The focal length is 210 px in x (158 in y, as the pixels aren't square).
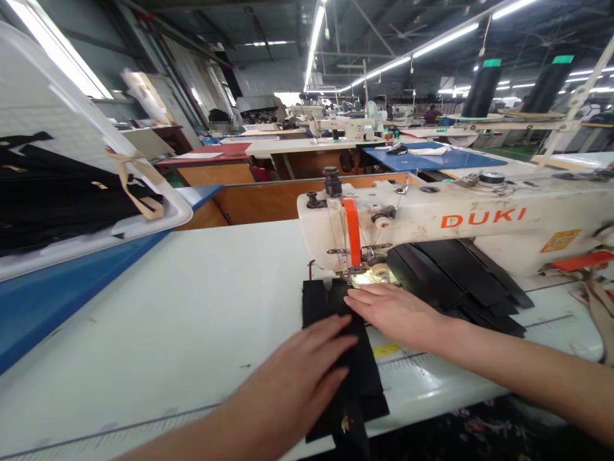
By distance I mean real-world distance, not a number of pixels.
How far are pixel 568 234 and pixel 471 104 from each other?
0.418 metres

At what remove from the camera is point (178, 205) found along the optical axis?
0.610 m

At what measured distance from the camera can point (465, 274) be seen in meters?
0.279

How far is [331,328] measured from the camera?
0.247 m

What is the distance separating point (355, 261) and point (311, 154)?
2.357 meters

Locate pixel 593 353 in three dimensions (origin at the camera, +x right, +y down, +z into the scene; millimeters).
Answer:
(343, 205, 162)

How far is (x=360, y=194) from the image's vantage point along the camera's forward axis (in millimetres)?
218

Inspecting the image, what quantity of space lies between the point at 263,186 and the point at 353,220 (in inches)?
37.91

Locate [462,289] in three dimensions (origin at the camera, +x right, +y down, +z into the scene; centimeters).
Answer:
(23.1, 12.0, 25.9)

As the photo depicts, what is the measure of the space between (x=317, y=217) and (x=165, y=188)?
50.2 centimetres

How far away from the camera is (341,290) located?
0.338m

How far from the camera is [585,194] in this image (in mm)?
155

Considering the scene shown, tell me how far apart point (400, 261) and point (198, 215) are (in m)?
0.926

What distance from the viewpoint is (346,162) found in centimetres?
173.7

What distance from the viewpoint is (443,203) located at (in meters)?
0.184

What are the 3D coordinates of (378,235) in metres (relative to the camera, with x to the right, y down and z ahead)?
(0.076, 0.008, 0.210)

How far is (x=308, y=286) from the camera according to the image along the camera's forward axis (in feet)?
1.153
